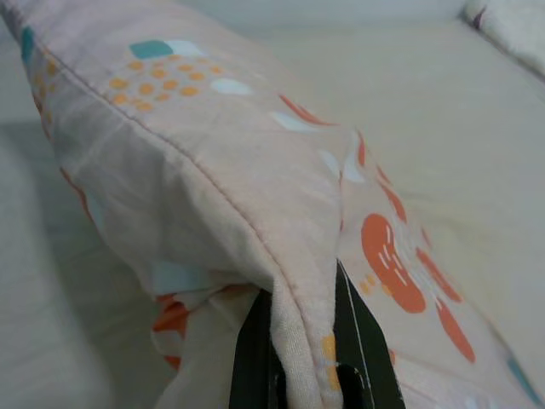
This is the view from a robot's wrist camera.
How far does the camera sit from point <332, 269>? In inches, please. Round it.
3 inches
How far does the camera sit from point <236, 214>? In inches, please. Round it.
3 inches
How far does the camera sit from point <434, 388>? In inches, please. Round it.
4 inches
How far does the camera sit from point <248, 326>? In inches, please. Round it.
3 inches
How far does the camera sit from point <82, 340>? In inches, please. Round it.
11 inches
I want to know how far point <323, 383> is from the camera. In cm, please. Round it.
6 centimetres
